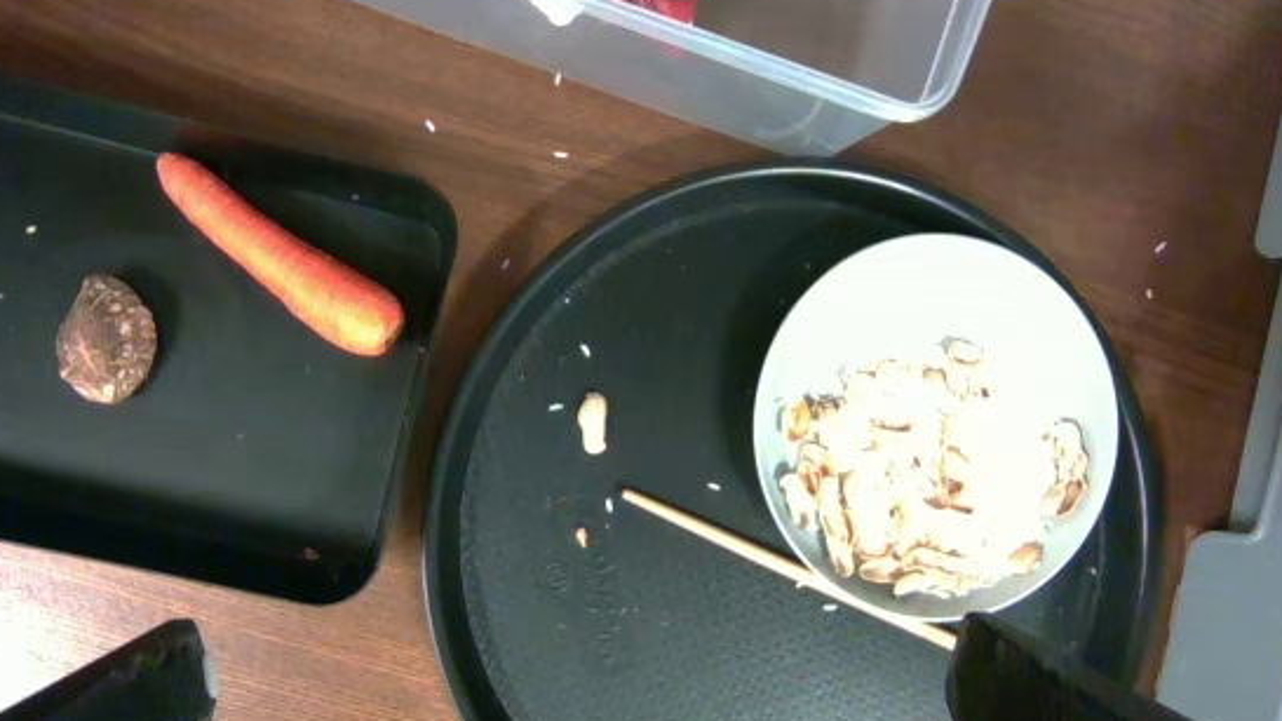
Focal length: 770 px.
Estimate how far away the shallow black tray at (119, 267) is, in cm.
34.3
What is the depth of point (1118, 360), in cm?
40.3
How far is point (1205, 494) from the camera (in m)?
0.406
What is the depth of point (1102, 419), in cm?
38.4
